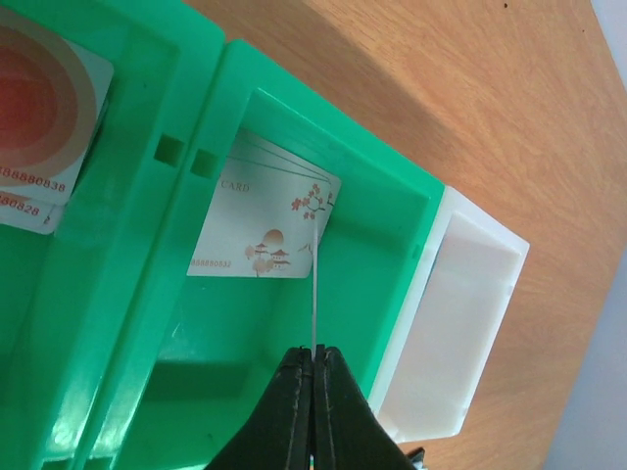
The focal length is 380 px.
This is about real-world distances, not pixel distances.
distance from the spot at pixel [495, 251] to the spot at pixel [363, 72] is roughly 15cm
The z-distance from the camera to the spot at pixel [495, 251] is 26cm.
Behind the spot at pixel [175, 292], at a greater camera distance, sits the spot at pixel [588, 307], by 59cm.
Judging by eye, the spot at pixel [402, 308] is 18cm from the camera.
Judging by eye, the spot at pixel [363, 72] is 24cm from the camera.
